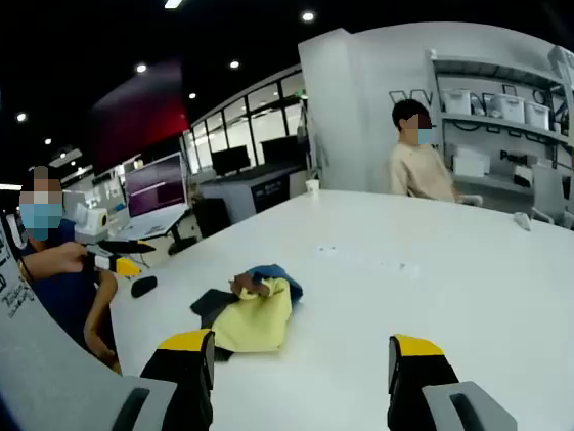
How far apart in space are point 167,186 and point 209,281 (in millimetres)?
553

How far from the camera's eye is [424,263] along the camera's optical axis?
410mm

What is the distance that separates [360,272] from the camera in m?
0.438

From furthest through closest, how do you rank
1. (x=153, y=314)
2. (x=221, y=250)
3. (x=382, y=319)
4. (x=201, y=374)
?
(x=221, y=250) → (x=153, y=314) → (x=382, y=319) → (x=201, y=374)

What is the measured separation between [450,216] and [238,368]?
0.744 m

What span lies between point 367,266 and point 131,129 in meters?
0.956

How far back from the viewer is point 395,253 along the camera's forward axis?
0.474 meters

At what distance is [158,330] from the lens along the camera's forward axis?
1.188ft

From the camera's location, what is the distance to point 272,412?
19.1 centimetres

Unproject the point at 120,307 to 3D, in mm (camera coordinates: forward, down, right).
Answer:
(451, 251, -489)

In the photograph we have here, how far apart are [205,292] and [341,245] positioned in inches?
14.57

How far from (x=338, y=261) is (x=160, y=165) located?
0.834 metres

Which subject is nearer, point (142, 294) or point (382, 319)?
point (382, 319)

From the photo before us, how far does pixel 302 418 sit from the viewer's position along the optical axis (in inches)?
7.00

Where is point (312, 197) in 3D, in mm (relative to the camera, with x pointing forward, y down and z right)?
(1028, -88, 121)

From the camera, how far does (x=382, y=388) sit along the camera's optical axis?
192 millimetres

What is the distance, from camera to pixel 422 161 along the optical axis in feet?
2.939

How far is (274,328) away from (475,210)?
0.800m

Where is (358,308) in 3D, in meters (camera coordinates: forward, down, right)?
(0.343, 0.162, 0.127)

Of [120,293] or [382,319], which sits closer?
[382,319]

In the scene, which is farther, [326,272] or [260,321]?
[326,272]

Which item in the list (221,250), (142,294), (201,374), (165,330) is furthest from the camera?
(221,250)

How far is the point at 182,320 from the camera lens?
0.384 metres
